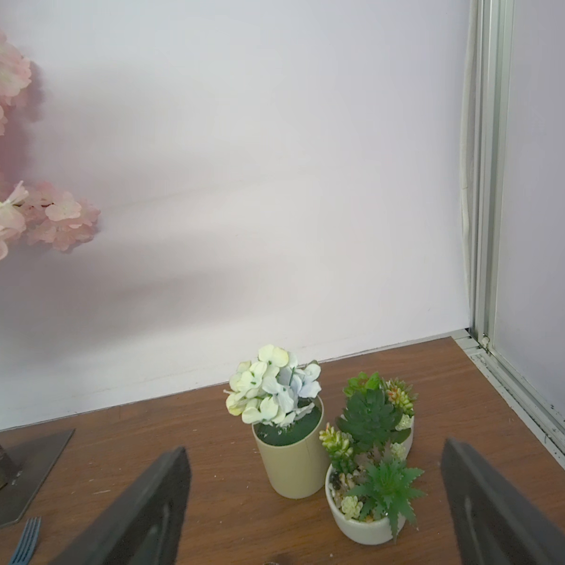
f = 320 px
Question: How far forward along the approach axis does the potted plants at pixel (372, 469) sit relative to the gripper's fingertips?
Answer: 126 mm

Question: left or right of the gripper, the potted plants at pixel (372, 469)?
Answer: right

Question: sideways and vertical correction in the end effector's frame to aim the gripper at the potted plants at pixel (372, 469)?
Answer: right: 62 mm, down: 182 mm

